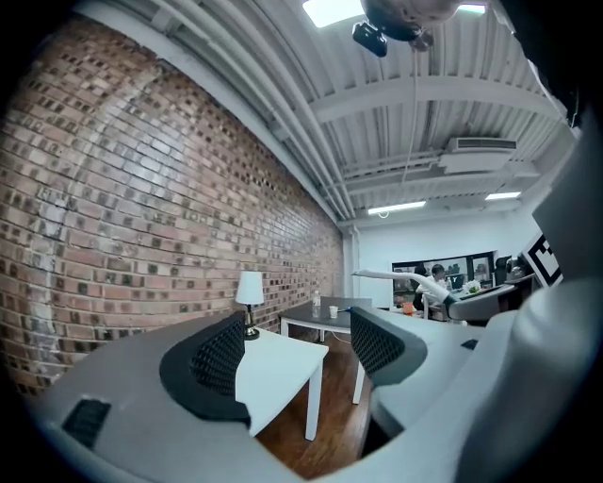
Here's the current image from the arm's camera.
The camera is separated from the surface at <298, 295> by 160 cm.
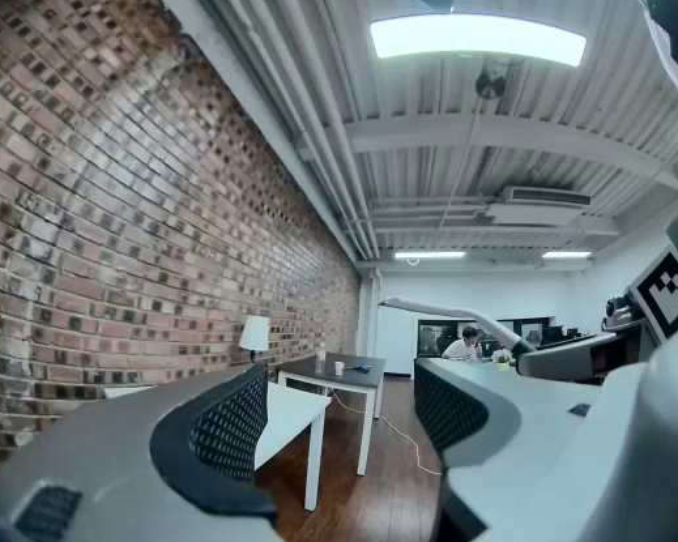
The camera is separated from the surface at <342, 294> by 331 cm.
